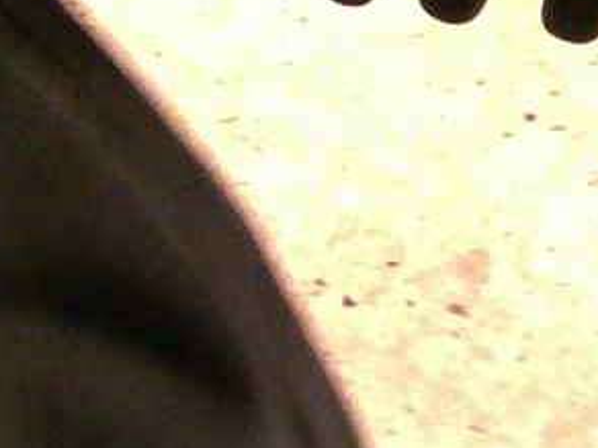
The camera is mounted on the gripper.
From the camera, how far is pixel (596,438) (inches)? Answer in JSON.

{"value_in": 21.8}

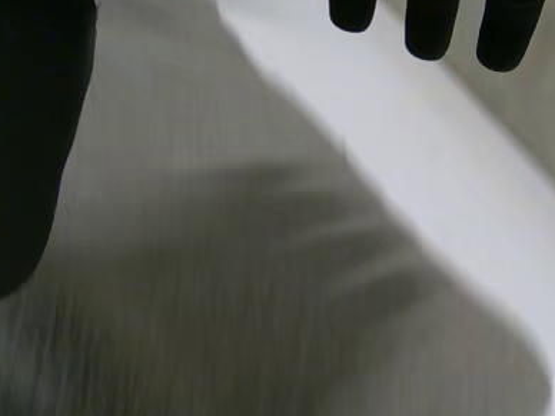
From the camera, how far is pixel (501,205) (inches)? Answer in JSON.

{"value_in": 18.0}

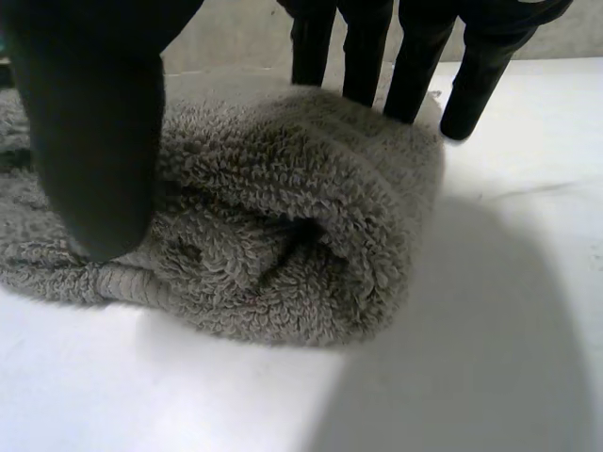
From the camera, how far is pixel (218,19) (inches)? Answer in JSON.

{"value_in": 30.4}

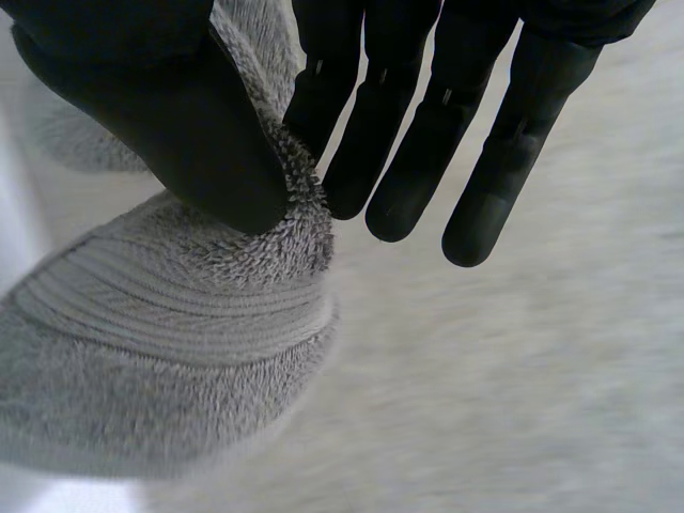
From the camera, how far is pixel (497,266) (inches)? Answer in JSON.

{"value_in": 23.6}

